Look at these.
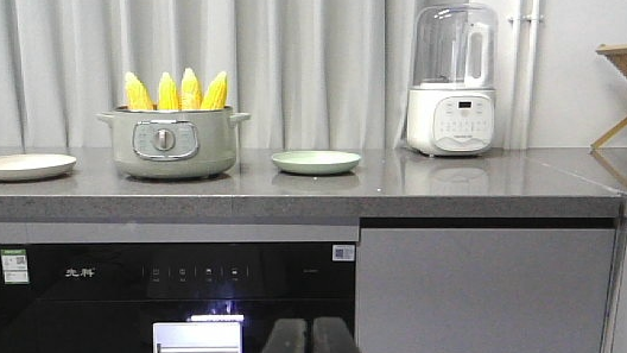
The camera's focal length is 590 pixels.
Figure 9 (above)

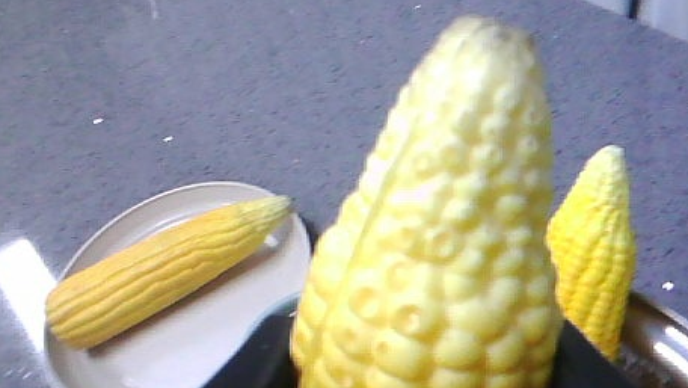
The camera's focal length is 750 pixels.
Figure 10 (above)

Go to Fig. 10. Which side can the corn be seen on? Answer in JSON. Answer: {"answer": "left"}
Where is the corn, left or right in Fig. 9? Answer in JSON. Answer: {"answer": "left"}
